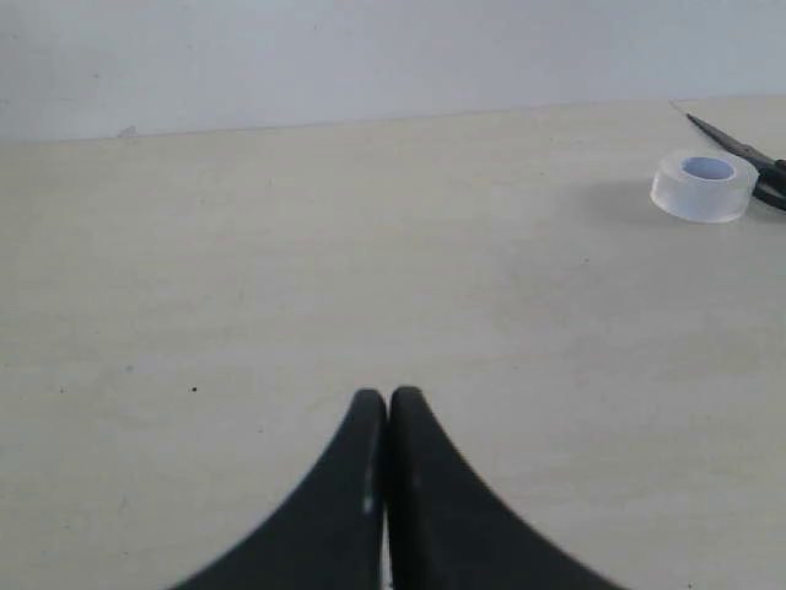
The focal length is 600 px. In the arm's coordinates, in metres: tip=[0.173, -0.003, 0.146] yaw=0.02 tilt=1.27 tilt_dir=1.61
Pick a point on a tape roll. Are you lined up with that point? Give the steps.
Tape roll: at (705, 184)
Where the gripper would land, going straight down: below the picture
Offset right in the picture ≈ 0.239 m
Offset up in the picture ≈ 0.334 m
Picture right, in the arm's axes = (cos(yaw), sin(yaw)) = (cos(0.02), sin(0.02)) = (1.000, 0.020)
Picture up, in the arm's axes = (-sin(yaw), cos(yaw)) = (-0.020, 1.000)
Move = offset right × picture right + offset up × picture up = 0.239 × (1.000, 0.020) + 0.334 × (-0.020, 1.000) = (0.232, 0.339) m
Target = tip + move = (0.173, -0.003) + (0.232, 0.339) = (0.405, 0.336) m
Length of the move = √(0.232² + 0.339²) = 0.411 m
Lined up (within 0.02 m)? 0.411 ≥ 0.02, so no
